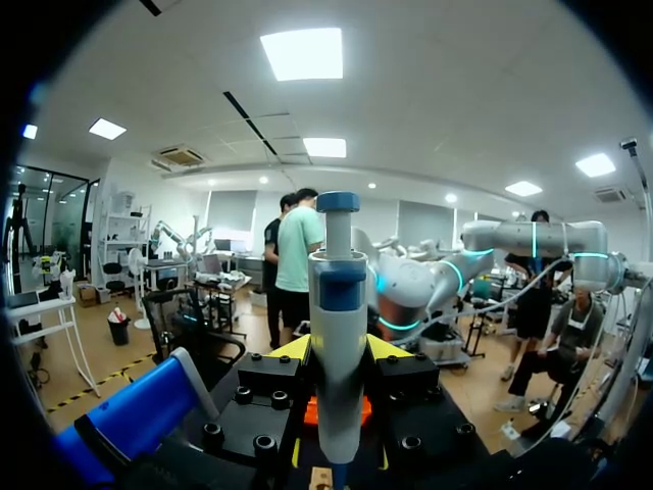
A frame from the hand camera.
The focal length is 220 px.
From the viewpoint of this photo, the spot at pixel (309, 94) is 5.5 feet away.
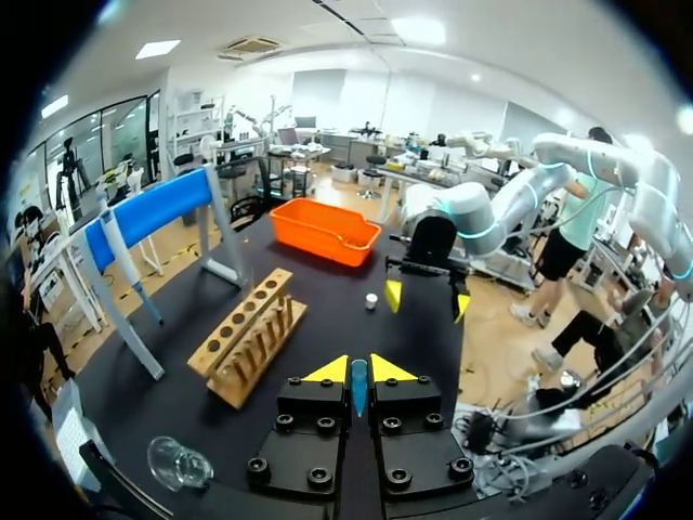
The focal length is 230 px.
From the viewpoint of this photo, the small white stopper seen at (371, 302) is 1.6 feet away.
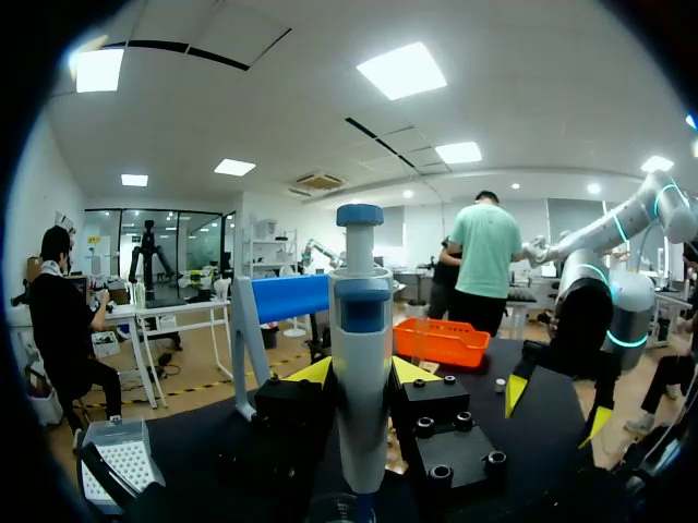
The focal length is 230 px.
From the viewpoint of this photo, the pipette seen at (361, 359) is 0.3 feet away.
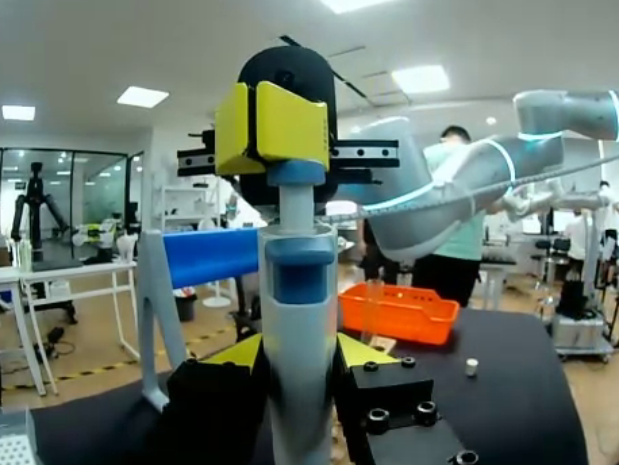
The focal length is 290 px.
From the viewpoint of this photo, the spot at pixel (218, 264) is 1.2 feet away.
